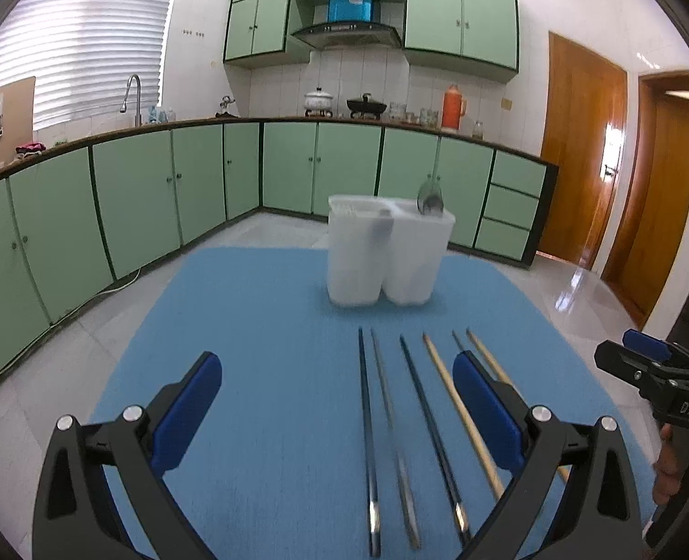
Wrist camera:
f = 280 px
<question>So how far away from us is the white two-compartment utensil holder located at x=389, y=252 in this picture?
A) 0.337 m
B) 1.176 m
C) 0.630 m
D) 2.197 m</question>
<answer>A)</answer>
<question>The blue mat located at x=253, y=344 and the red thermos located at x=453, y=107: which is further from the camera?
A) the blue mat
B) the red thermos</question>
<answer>B)</answer>
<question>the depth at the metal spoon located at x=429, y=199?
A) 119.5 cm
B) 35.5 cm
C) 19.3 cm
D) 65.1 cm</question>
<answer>B)</answer>
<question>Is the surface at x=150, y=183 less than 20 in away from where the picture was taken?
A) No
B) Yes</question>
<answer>A)</answer>
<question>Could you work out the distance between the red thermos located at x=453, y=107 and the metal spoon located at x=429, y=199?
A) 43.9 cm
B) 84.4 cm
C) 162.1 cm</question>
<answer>C)</answer>
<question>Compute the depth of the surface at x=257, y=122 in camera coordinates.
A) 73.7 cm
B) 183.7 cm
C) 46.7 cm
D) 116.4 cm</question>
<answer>B)</answer>
